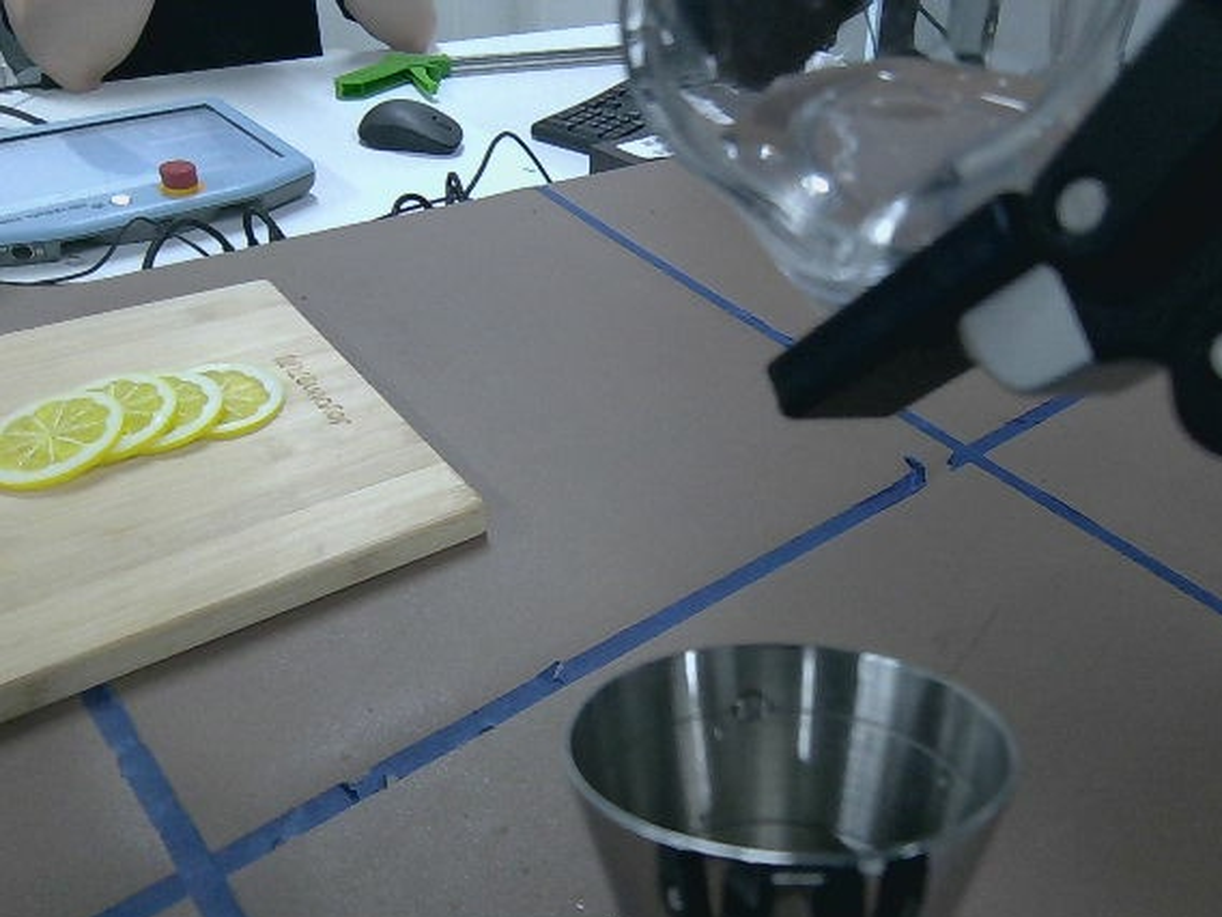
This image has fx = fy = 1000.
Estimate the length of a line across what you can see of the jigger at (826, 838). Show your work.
True size ~ 3.8 cm
Endpoints: (592, 838), (986, 838)
Apparent size = 986 - 592 = 394 px
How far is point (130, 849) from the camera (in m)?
0.307
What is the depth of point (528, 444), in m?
0.492
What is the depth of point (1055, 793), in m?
0.359
